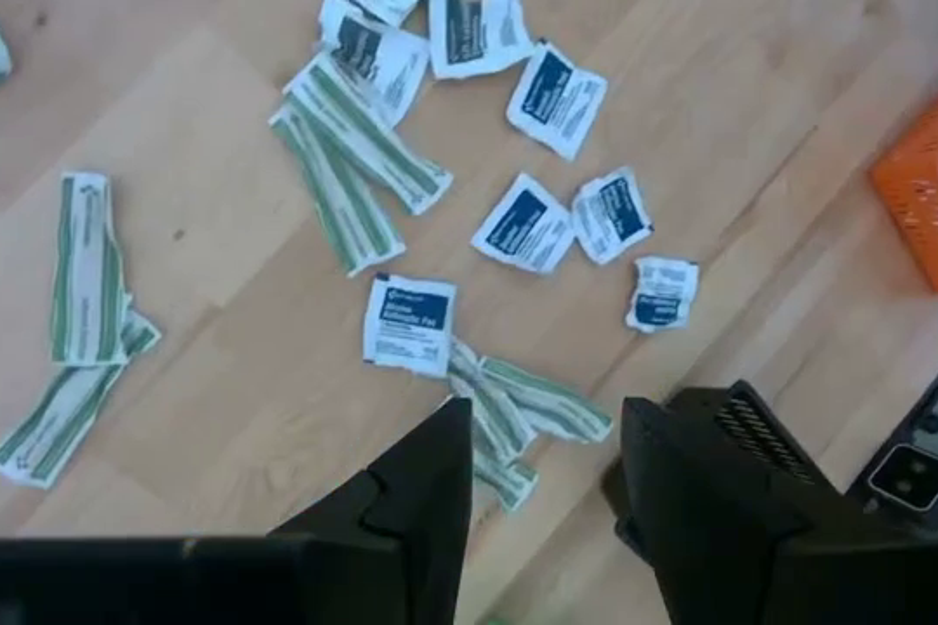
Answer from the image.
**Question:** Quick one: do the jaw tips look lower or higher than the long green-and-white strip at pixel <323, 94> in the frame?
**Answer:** lower

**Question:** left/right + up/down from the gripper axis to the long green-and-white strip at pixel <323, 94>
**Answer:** left 9.1 cm; up 6.4 cm

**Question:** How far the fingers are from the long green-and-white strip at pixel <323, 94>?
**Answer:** 22.2 cm

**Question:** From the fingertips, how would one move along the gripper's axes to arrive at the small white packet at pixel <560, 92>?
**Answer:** right 2.6 cm; up 6.6 cm; forward 23.5 cm

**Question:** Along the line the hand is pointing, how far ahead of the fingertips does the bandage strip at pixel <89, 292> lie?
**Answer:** 14.1 cm

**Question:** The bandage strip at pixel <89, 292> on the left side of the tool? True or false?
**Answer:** true

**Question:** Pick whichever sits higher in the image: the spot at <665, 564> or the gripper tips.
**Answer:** the gripper tips

